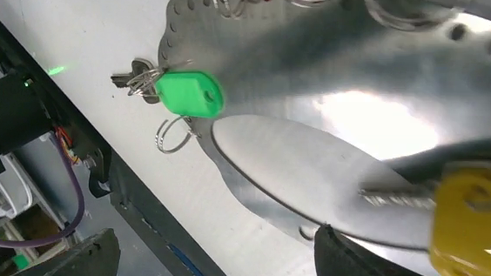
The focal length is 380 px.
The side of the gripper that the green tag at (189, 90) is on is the left.
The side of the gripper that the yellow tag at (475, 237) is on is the right.
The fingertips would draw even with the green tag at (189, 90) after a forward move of 0.07 metres.
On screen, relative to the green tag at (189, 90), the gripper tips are lower.
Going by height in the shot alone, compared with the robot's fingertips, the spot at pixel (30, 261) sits lower.
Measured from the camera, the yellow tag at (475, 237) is 0.11 metres away.
